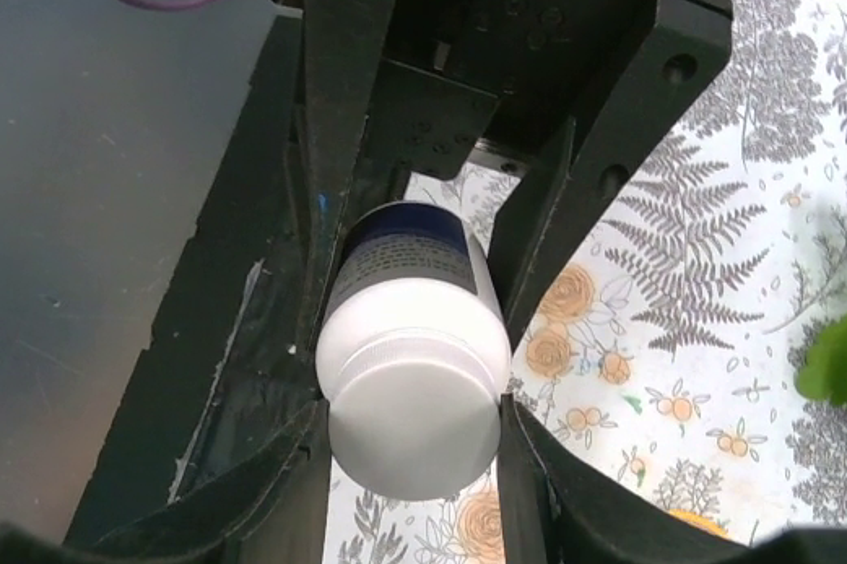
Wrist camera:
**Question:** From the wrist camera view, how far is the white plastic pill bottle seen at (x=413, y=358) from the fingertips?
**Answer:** Estimated at 2.0cm.

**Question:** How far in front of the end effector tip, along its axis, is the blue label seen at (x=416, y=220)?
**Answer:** Something like 6.3cm.

